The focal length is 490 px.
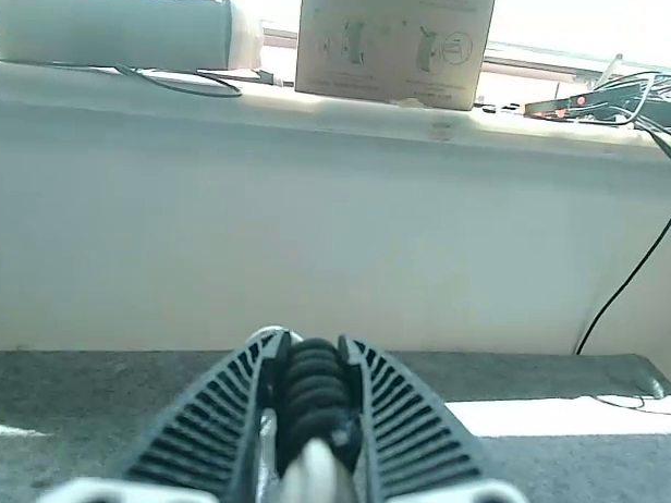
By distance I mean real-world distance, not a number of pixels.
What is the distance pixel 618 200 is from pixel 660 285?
9.0 centimetres

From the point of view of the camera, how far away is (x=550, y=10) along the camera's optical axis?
16.09 inches

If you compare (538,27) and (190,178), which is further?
(538,27)

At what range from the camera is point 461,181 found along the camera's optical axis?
30.0 centimetres

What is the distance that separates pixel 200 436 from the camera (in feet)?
0.299

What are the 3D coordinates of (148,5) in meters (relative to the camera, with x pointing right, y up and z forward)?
(-0.060, 0.080, 0.161)

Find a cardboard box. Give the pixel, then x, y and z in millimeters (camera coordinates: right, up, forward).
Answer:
(397, 45), at (24, 82, 195)

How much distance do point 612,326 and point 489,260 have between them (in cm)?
12.6

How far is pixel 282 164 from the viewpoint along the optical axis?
0.284 meters

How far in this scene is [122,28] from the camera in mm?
165

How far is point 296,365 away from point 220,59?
116 millimetres

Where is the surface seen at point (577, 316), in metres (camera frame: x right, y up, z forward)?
(0.182, -0.049, 0.368)

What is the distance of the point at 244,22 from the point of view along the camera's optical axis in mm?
178

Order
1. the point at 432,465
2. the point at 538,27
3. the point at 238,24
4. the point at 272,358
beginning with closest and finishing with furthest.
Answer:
the point at 432,465 < the point at 272,358 < the point at 238,24 < the point at 538,27

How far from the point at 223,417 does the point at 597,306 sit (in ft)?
1.134

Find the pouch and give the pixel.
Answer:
(312, 397)

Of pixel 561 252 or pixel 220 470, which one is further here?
pixel 561 252

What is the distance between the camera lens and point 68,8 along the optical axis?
15.7cm

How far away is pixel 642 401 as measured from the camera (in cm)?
35.3
